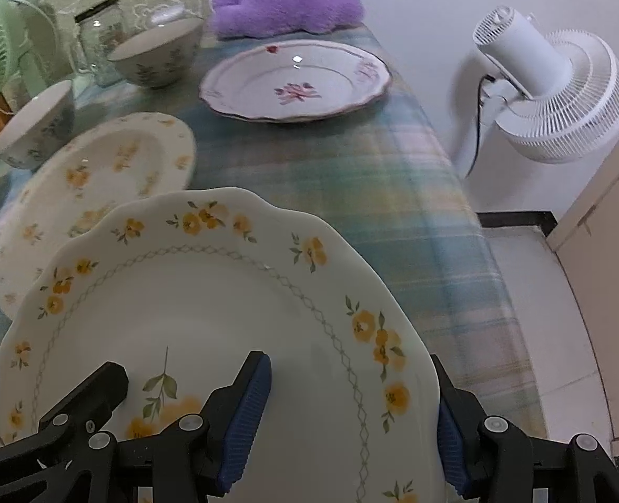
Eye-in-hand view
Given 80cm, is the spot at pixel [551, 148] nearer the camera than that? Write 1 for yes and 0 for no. 1
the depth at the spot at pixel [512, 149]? 75.4cm.
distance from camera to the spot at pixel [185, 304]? 14.3cm.
